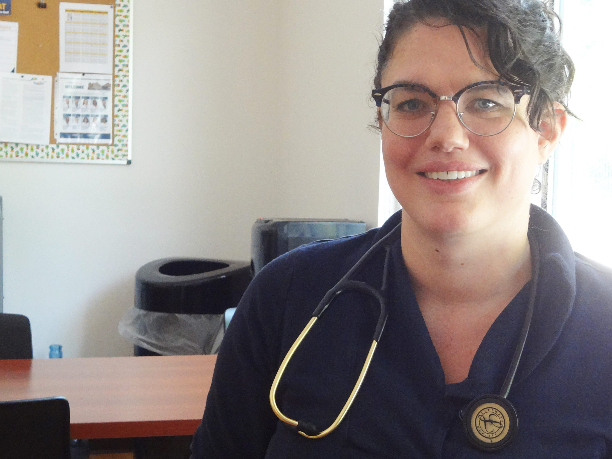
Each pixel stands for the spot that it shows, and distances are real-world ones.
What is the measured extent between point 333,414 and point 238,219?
298 centimetres

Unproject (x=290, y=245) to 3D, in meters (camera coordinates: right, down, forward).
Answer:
(-0.06, 0.05, 2.44)

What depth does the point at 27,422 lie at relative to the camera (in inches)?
41.6

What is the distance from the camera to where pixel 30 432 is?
106cm

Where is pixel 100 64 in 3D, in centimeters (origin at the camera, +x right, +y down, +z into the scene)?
(-105, -84, 357)

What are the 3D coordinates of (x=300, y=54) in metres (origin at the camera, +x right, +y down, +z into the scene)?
(-0.03, -0.87, 3.43)

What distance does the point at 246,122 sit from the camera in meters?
3.80

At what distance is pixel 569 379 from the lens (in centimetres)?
80

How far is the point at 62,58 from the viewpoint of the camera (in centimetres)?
353

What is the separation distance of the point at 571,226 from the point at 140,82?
249cm

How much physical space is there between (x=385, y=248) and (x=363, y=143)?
1.66m

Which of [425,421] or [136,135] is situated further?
[136,135]

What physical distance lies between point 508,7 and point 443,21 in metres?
0.09

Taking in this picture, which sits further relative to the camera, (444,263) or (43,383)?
(43,383)

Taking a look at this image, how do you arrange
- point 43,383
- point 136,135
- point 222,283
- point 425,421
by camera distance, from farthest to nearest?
point 136,135 → point 222,283 → point 43,383 → point 425,421

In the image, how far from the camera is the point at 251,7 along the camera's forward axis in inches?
148

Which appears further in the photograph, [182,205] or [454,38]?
[182,205]

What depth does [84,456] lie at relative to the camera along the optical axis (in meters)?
3.11

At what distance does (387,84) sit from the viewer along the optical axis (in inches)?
37.6

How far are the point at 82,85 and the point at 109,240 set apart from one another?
2.63ft

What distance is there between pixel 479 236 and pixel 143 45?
10.2 feet

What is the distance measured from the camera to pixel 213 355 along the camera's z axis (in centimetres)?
205

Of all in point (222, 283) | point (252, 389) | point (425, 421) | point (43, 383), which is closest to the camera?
point (425, 421)
